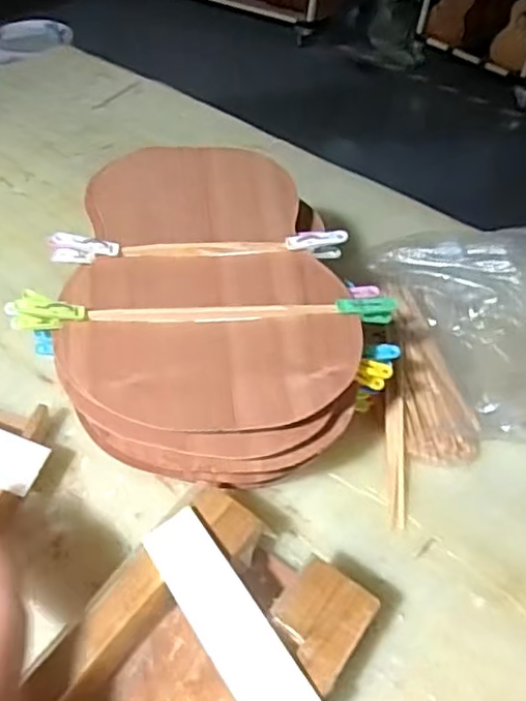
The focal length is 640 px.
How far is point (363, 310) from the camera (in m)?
0.549
